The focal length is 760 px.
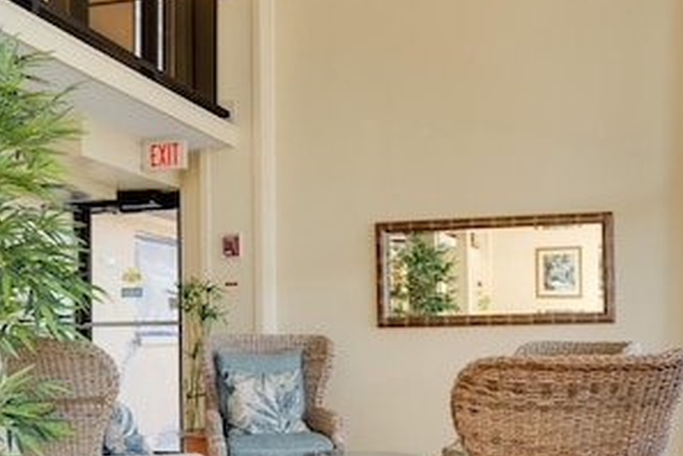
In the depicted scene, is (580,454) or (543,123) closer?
(580,454)

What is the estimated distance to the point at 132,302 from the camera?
633 cm

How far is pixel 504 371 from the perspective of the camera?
2.03 meters

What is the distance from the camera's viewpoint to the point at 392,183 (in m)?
5.56

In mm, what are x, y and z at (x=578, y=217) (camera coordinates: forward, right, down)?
(5033, 1609, -65)

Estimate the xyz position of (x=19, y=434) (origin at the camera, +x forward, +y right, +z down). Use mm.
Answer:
(2509, -1048, 681)

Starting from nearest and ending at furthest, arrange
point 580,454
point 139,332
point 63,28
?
point 580,454, point 63,28, point 139,332

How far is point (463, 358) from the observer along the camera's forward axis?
17.1 ft

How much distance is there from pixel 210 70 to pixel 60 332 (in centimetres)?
387

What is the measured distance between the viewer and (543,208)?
5.15m

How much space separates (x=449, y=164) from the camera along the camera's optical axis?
5.43 m

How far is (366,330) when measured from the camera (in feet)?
18.0

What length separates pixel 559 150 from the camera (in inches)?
204

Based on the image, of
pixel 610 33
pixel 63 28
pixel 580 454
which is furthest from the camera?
pixel 610 33

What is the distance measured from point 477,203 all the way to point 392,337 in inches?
44.5

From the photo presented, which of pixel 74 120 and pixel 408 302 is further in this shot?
pixel 408 302

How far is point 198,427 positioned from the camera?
18.0ft

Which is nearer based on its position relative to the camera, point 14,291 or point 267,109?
point 14,291

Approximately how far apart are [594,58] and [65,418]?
13.3 feet

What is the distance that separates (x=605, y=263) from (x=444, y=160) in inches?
53.1

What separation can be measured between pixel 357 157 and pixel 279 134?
2.17ft

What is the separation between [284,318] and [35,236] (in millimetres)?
3302

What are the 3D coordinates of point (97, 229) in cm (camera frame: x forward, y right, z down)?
(637, -196, 3)
